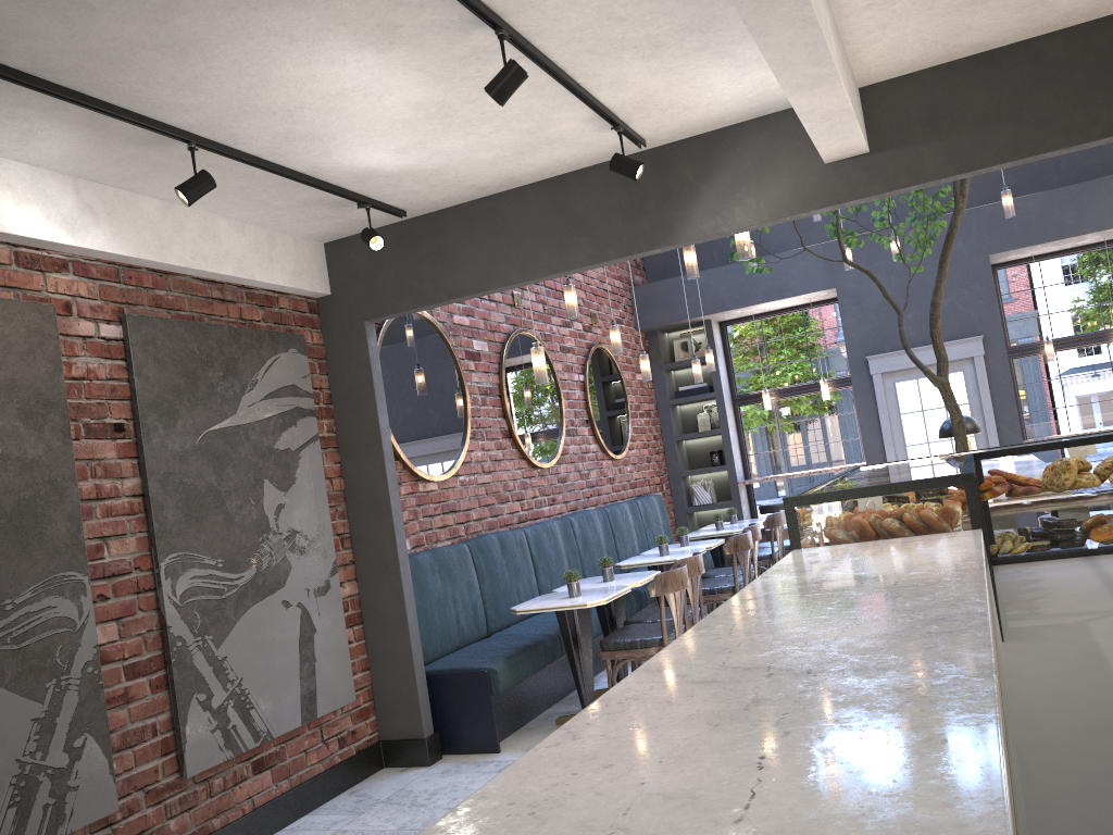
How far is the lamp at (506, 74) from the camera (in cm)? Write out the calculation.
Endpoints: (505, 33), (490, 96)
Real span ≈ 21.6 cm
Span in pixels = √((505 - 490)² + (96 - 33)²) = 65 px
Focal length ≈ 960 px
Distance from the camera = focal length × real span / span in pixels = 960 × 21.6 / 65 = 319.0 cm
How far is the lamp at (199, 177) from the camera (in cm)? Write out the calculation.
Endpoints: (188, 144), (215, 188)
Real span ≈ 20.3 cm
Span in pixels = √((215 - 188)² + (188 - 144)²) = 52 px
Distance from the camera = focal length × real span / span in pixels = 960 × 20.3 / 52 = 374.8 cm
